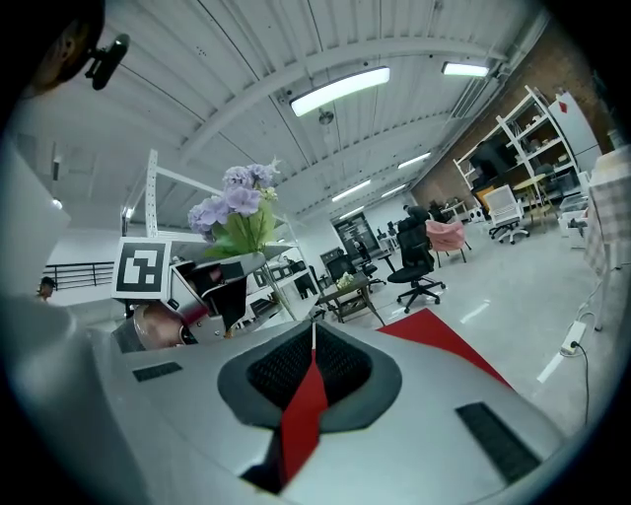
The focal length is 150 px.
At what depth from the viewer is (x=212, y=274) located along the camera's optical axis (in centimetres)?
14.8

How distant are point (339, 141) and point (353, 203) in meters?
2.676

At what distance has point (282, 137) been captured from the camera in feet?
6.125

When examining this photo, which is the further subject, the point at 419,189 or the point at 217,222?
the point at 419,189

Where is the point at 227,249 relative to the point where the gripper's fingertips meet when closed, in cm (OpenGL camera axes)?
(-12.2, 5.3, -9.1)

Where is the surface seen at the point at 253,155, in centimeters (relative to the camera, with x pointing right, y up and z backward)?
(-94.8, 142.6, -194.6)

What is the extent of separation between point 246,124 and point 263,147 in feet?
1.604

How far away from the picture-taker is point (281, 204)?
3826mm

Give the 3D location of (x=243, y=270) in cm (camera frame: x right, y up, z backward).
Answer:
(-9.3, -2.7, -17.8)

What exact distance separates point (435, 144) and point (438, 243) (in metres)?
3.802

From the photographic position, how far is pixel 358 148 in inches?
102.55

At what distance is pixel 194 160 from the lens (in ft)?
4.790

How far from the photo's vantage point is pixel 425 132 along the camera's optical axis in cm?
268.3

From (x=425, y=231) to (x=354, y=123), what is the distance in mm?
2094

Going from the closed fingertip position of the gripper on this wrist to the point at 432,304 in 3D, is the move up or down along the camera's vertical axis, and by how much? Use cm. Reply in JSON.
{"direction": "down", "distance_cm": 58.7}

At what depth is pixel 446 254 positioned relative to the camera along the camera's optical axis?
2566 millimetres

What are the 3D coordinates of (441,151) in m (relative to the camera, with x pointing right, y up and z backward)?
(4.125, 3.241, -3.525)

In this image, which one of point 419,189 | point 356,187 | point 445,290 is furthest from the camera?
point 419,189

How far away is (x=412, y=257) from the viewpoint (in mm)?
1903

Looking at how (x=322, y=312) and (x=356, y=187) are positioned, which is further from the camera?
(x=356, y=187)

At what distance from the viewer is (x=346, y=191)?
3.851 metres

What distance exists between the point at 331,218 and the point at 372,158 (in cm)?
235.2

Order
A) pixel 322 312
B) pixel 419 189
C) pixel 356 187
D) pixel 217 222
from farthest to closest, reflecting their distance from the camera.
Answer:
1. pixel 419 189
2. pixel 356 187
3. pixel 322 312
4. pixel 217 222

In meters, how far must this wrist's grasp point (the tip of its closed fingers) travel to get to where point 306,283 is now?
2.517

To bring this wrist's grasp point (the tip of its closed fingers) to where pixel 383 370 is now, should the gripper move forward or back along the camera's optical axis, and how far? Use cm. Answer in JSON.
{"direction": "back", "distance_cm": 5.2}

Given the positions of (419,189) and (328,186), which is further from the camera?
(419,189)

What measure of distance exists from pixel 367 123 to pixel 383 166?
2.130 meters
